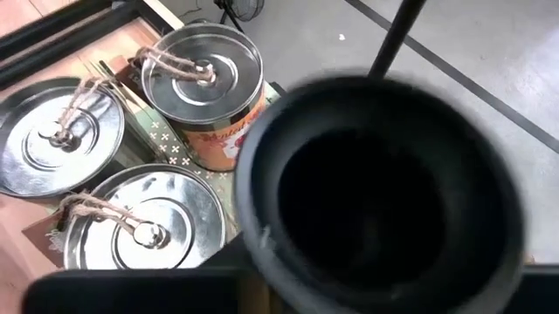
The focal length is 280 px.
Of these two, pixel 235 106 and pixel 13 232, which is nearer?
pixel 235 106

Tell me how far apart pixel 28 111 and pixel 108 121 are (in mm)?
46

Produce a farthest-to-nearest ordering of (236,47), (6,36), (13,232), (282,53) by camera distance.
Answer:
(282,53) → (6,36) → (13,232) → (236,47)

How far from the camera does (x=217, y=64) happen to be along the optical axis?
180mm

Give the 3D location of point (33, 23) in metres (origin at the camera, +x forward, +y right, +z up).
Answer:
(0.454, -0.407, 0.215)

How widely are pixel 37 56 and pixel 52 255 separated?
0.43 metres

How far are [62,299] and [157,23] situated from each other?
532 millimetres

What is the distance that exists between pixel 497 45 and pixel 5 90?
6.913ft

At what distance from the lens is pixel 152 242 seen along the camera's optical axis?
135 mm

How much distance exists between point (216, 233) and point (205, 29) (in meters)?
0.13

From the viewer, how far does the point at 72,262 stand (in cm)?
13.1

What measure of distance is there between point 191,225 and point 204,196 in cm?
1.6

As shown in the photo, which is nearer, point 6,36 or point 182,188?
point 182,188

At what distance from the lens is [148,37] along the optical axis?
0.47 m

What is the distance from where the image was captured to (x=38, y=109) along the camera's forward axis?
163 millimetres

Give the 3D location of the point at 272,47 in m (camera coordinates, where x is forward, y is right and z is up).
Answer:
(1.539, -0.071, 0.596)

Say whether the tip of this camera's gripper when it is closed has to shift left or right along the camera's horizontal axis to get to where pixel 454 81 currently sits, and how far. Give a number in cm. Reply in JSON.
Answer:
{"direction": "right", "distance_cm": 89.6}

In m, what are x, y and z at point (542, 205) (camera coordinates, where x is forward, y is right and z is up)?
(1.256, 1.154, -0.219)

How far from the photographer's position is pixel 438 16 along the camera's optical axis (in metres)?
1.69

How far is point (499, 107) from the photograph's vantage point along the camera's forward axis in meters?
1.45

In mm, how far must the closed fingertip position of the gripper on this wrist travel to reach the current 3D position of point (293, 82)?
1403

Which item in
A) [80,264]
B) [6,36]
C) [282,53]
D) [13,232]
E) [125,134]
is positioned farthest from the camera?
[282,53]

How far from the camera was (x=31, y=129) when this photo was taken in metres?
0.16

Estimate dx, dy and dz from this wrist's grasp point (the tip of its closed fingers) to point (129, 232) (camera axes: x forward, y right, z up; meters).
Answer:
(0.027, -0.086, -0.018)

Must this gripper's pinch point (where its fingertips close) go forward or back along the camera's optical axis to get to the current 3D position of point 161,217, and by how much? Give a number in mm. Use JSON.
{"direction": "forward", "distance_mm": 33}

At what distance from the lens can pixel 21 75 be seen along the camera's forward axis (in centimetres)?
42.7
